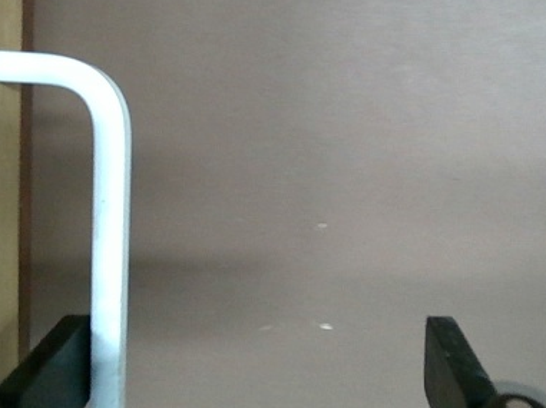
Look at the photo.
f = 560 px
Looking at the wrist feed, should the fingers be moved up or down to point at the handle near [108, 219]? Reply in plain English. For pointing at the handle near [108, 219], the required shift in the wrist image is up.
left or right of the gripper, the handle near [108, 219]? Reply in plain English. With the gripper as reference, the handle near [108, 219] sits to the left.
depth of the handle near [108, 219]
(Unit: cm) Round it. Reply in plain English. The camera sees the handle near [108, 219] at a depth of 14 cm.
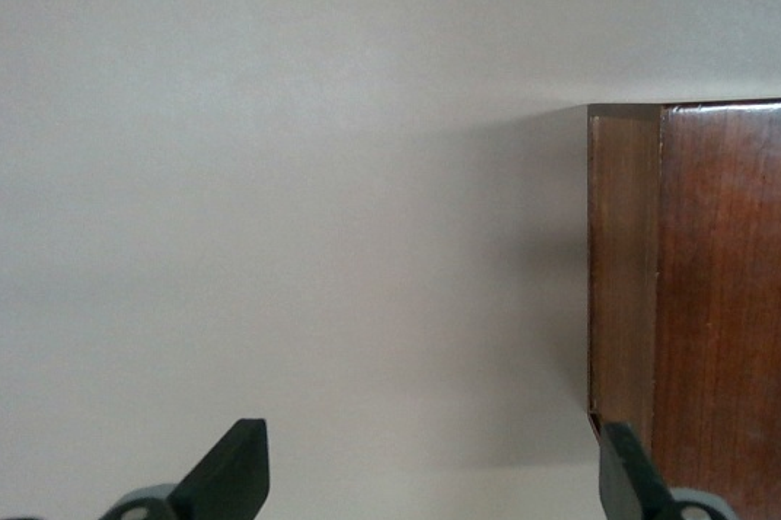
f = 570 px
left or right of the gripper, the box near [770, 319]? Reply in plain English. With the gripper as reference, the box near [770, 319] sits to the right.
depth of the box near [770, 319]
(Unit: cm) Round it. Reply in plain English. The camera sees the box near [770, 319] at a depth of 39 cm.
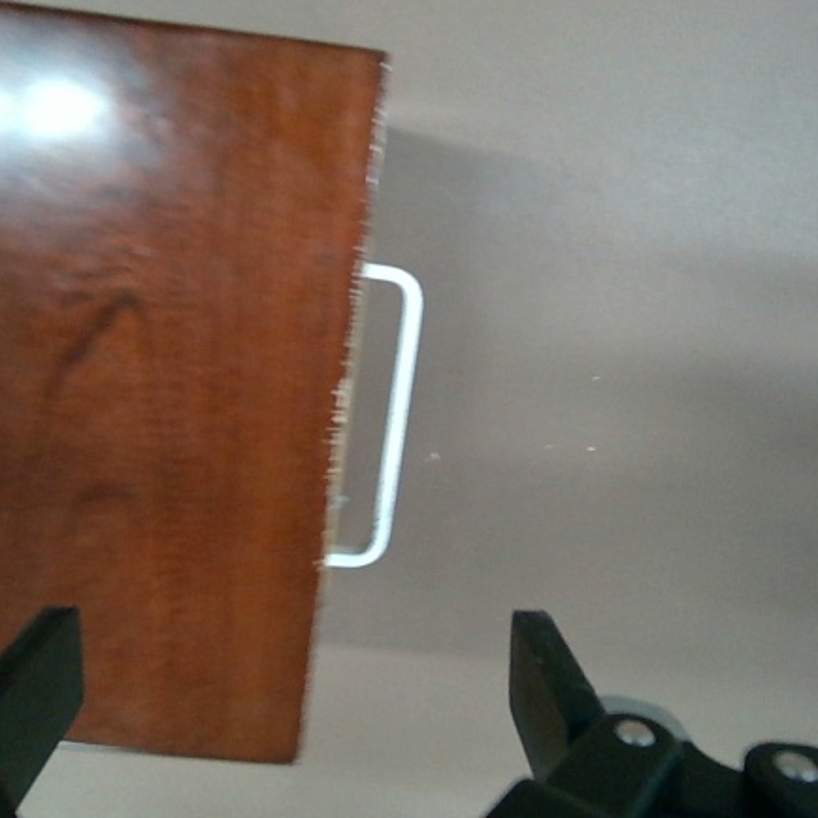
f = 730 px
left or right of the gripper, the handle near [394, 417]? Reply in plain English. With the gripper as reference, the handle near [394, 417] sits to the right.
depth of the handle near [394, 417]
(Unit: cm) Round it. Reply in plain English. The camera sees the handle near [394, 417] at a depth of 55 cm.
